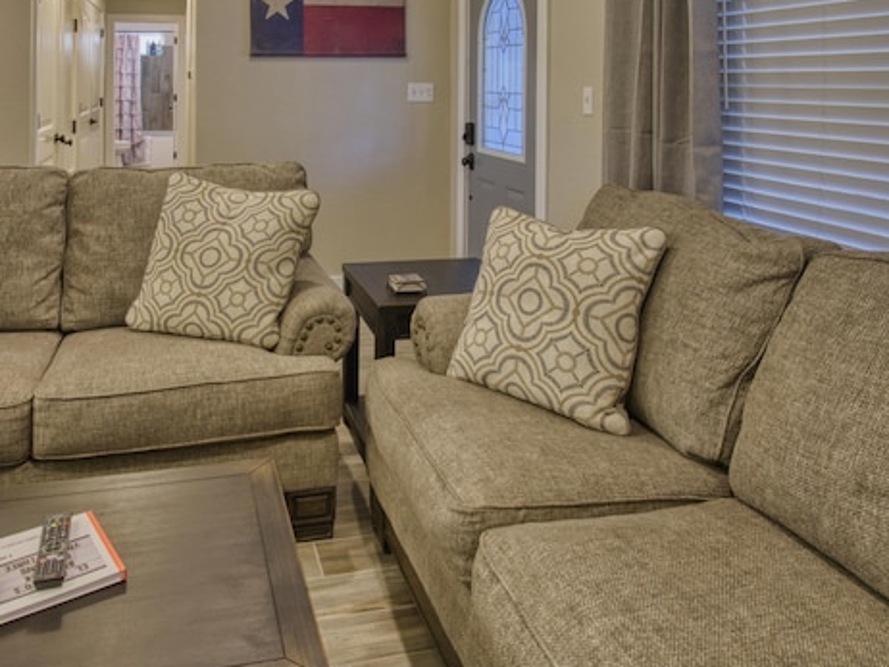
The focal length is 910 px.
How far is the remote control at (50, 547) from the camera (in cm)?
145.1
